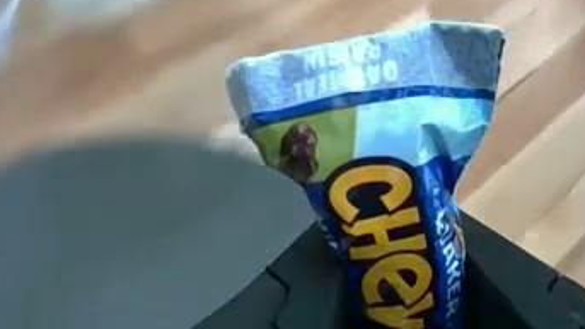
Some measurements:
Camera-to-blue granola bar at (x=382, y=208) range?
about 8 centimetres
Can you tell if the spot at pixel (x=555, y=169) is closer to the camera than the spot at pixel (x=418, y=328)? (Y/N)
N
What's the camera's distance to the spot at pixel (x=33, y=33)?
about 31 centimetres
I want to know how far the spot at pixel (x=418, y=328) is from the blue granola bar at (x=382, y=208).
about 2 centimetres
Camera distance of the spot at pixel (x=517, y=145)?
about 43 centimetres
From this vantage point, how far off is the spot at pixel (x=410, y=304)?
about 8 centimetres
